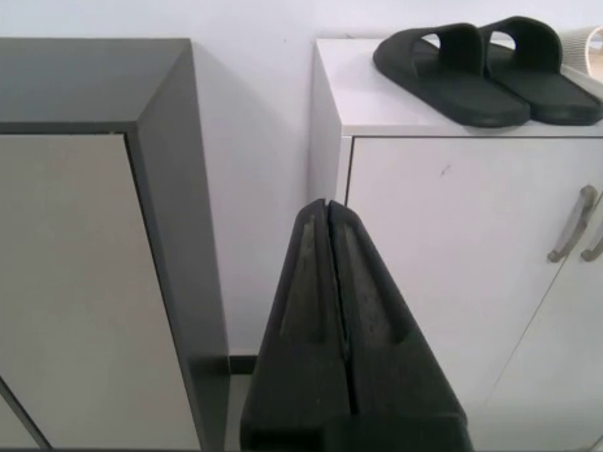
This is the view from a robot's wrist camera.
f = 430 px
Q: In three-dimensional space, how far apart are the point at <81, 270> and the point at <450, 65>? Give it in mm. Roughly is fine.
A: The vector from the point at <81, 270> to the point at <450, 65> has a length of 445 millimeters.
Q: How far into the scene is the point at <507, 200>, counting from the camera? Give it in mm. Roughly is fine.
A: From where the picture was taken, the point at <507, 200> is about 418 millimeters away.
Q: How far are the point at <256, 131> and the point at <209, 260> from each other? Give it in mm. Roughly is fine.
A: The vector from the point at <256, 131> to the point at <209, 260> has a length of 223 millimeters.
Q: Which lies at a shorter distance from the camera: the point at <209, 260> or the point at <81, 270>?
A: Looking at the point at <209, 260> and the point at <81, 270>, the camera sits closer to the point at <81, 270>.
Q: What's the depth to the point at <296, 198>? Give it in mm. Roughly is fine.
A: The point at <296, 198> has a depth from the camera of 733 millimeters.
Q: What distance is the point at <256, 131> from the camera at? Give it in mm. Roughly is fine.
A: The depth of the point at <256, 131> is 654 millimeters.
